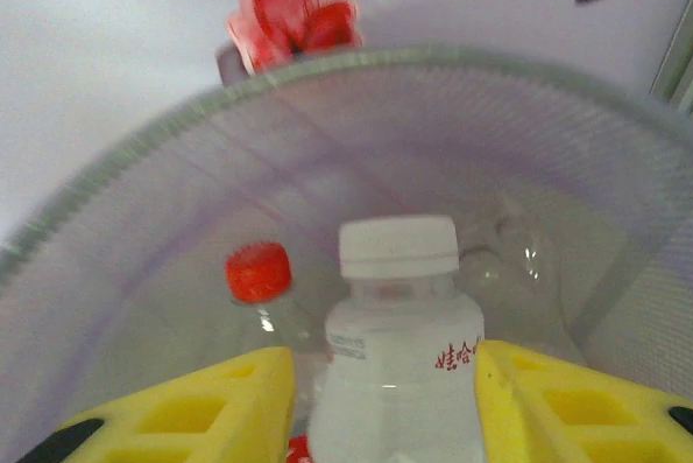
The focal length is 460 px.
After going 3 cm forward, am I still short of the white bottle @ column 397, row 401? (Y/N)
N
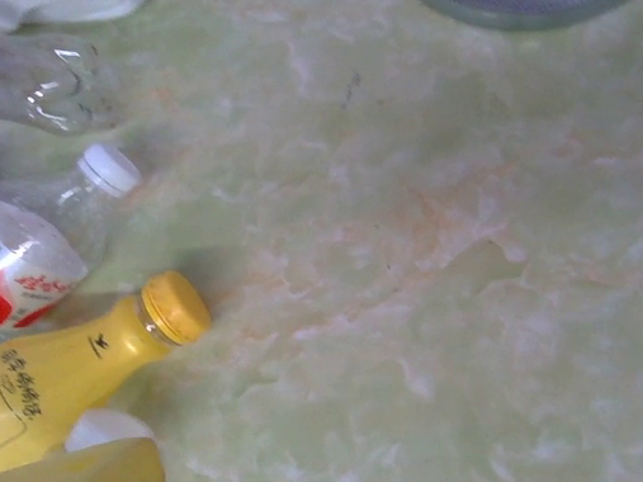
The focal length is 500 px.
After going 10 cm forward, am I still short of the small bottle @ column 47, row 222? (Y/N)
Y
